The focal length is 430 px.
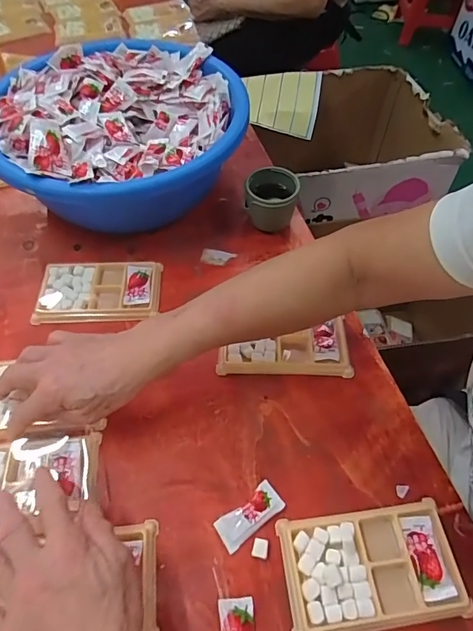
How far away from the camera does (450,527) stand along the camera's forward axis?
0.379 metres

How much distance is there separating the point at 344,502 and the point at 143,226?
36.9 centimetres

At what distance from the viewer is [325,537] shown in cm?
36.5

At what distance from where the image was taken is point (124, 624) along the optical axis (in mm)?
280

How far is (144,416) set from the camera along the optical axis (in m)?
0.428

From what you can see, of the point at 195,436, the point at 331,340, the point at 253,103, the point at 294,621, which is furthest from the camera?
the point at 253,103

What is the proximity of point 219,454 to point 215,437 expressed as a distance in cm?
1.5

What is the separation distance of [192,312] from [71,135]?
26.3 centimetres

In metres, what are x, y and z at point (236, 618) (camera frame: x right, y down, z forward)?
(0.000, 0.224, 0.340)

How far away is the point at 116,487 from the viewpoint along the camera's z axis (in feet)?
1.292

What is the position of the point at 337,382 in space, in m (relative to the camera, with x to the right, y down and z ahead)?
(0.103, 0.067, 0.448)

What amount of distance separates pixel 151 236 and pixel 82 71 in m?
0.228

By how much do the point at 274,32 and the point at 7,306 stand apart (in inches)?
39.63

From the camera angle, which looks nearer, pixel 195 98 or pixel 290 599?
pixel 290 599

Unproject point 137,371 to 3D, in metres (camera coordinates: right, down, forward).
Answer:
(-0.081, 0.045, 0.357)

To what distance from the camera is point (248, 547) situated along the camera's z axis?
1.211ft

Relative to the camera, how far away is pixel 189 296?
1.672 feet

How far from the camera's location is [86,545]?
30.6cm

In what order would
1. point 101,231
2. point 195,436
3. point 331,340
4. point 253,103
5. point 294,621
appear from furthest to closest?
point 253,103 > point 101,231 > point 331,340 > point 195,436 > point 294,621

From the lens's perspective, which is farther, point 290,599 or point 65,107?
point 65,107

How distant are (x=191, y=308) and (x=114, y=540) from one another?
178 mm

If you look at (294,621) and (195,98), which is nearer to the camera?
(294,621)

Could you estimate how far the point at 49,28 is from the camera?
852 mm
